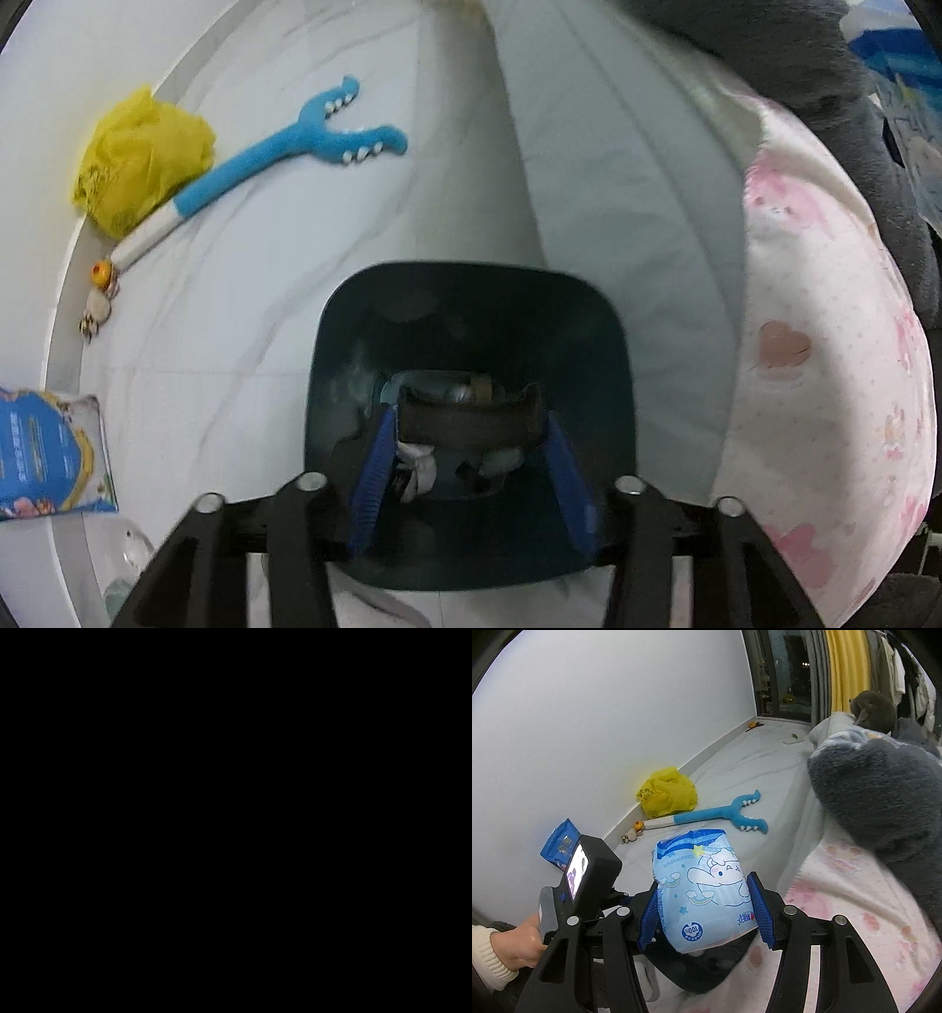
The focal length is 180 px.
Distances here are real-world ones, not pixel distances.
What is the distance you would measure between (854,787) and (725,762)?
48.87 inches

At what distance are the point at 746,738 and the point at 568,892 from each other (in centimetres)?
178.8

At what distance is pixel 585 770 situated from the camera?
0.67 m

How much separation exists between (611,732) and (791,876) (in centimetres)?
91.5

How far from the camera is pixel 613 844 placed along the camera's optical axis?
90.3 centimetres

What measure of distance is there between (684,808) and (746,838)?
363 millimetres

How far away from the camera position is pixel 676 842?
0.12m

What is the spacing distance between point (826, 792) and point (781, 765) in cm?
107.4

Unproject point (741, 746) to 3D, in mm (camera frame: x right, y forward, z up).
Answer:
(306, 1449, 725)

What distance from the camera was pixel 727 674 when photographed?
1.19 metres

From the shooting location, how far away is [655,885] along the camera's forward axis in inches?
3.98

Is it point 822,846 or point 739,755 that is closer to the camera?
point 822,846

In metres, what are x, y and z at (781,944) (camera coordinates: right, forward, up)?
(0.032, 0.062, -0.050)

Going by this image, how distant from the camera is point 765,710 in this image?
1860mm

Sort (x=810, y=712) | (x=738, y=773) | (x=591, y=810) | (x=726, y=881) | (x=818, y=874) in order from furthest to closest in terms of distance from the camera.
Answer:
(x=810, y=712), (x=738, y=773), (x=591, y=810), (x=818, y=874), (x=726, y=881)

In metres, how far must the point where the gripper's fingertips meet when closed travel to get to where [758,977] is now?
0.13

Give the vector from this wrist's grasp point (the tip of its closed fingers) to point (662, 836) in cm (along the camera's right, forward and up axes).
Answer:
(-22.5, 77.2, -0.3)

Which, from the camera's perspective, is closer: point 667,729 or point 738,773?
point 667,729

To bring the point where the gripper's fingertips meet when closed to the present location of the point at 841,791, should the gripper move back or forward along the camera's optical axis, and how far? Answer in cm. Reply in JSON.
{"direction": "forward", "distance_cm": 3.1}

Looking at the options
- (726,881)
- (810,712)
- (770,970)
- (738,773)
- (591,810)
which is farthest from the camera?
(810,712)

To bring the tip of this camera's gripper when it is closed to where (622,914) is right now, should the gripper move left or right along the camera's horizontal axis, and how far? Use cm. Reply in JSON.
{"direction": "left", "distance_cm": 4.1}

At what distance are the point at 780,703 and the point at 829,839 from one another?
7.317 ft

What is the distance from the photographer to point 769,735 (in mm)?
1520

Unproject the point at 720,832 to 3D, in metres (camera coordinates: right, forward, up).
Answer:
(0.009, 0.127, -0.003)

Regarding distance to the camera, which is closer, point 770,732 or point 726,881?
point 726,881

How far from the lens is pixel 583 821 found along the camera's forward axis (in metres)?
0.74

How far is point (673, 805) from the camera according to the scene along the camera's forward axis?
3.003ft
